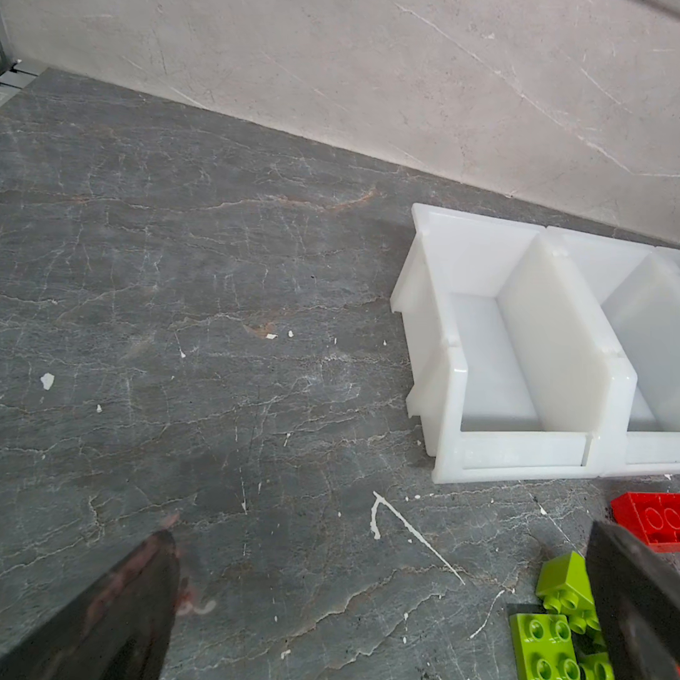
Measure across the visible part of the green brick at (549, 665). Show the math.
Physical size ≈ 3.2 cm
Edge pixels: (517, 670), (576, 661)
Size in pixels = √((576 - 517)² + (670 - 661)²) = 60 px
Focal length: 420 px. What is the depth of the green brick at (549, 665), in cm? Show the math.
Depth = focal length × physical size / size in pixels = 420 × 3.2 / 60 = 22.4 cm
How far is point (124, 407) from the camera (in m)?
0.25
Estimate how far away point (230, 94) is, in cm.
47.9
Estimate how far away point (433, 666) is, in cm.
21.3
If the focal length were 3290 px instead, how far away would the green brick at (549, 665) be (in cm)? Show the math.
Depth = focal length × physical size / size in pixels = 3290 × 3.2 / 60 = 175.5 cm
